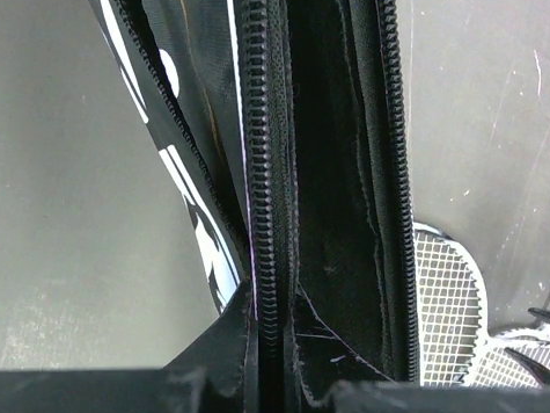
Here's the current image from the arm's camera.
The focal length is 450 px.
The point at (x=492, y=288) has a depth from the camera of 44.8 cm.
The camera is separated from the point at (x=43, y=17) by 25.8 cm.
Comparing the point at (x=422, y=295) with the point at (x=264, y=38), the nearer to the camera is the point at (x=264, y=38).
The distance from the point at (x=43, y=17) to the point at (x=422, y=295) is 35.7 cm.
